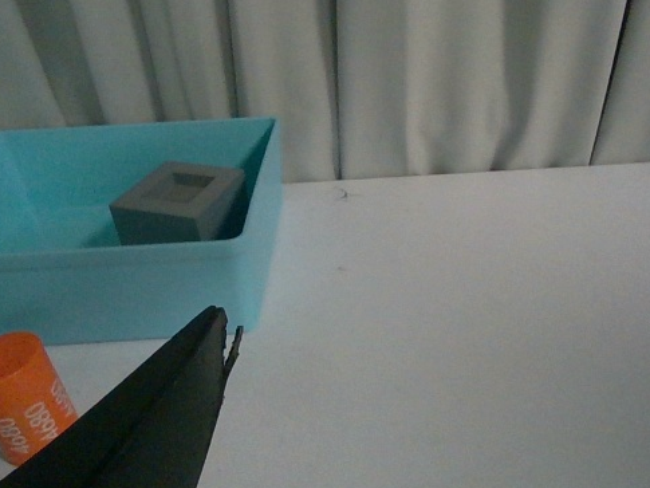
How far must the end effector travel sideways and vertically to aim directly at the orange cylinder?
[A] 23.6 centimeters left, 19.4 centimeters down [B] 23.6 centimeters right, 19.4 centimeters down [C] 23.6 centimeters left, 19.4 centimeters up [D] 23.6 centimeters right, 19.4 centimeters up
A
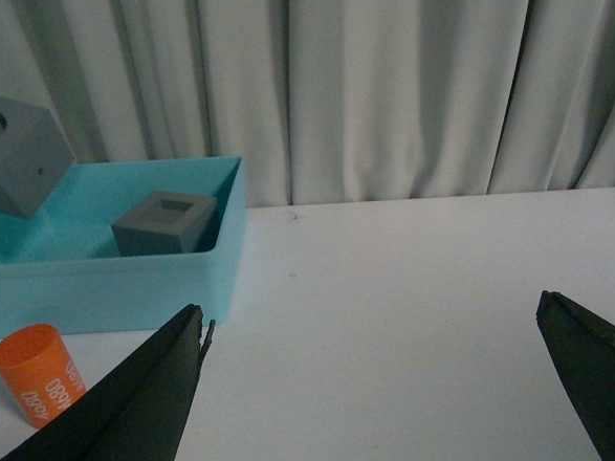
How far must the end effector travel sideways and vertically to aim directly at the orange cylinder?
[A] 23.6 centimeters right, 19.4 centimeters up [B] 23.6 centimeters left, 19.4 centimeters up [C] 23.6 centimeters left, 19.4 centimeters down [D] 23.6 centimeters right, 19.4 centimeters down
C
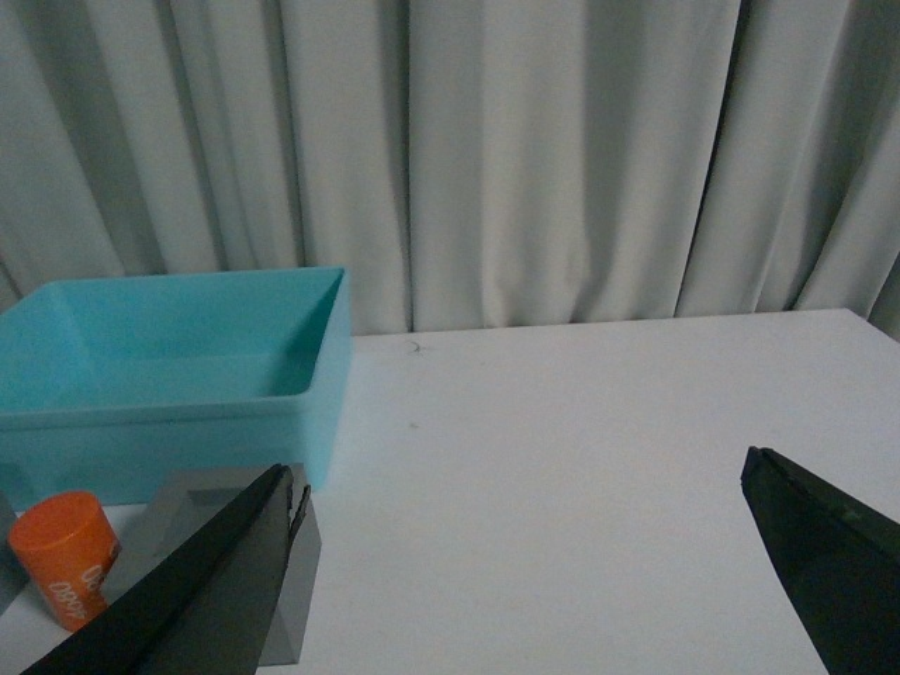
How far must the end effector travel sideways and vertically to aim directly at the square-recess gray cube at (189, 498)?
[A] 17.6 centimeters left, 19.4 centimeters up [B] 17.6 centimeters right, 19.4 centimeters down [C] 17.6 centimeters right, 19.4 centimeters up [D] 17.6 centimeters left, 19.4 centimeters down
D
